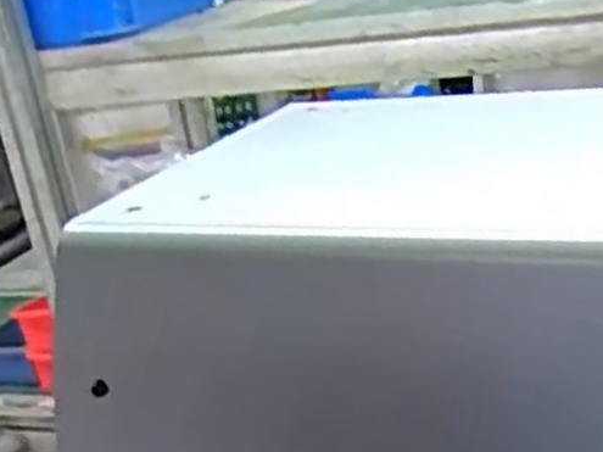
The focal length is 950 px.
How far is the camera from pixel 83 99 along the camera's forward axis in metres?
1.015

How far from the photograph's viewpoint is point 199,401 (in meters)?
0.438

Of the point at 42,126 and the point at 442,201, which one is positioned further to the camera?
the point at 42,126

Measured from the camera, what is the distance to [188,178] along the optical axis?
452 mm

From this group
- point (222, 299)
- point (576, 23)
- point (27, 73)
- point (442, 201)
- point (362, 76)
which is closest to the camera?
point (222, 299)

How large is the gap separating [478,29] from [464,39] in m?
0.014

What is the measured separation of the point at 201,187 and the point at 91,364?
9.5cm

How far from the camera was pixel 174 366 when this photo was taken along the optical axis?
1.403 ft

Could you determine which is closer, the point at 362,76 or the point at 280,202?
the point at 280,202

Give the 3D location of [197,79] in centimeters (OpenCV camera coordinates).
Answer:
(-9.7, -13.7, 91.6)

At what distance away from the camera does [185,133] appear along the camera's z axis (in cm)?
130.4

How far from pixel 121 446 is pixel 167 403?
37 mm

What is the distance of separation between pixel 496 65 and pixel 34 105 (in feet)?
1.517

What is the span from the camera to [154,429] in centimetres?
44.8

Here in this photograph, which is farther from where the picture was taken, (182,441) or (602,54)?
(602,54)

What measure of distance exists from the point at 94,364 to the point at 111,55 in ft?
1.828

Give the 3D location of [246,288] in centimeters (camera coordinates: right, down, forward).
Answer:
(-2.4, 2.7, 41.4)

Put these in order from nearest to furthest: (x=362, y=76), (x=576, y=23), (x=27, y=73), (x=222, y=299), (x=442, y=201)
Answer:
(x=222, y=299) → (x=442, y=201) → (x=576, y=23) → (x=362, y=76) → (x=27, y=73)

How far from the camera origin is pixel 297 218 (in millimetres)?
421

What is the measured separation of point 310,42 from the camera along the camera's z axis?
0.857 metres

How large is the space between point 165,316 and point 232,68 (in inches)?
19.50

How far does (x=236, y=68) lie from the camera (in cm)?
87.6

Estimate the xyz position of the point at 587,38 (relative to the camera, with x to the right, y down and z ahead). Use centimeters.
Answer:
(23.7, -15.5, 79.0)
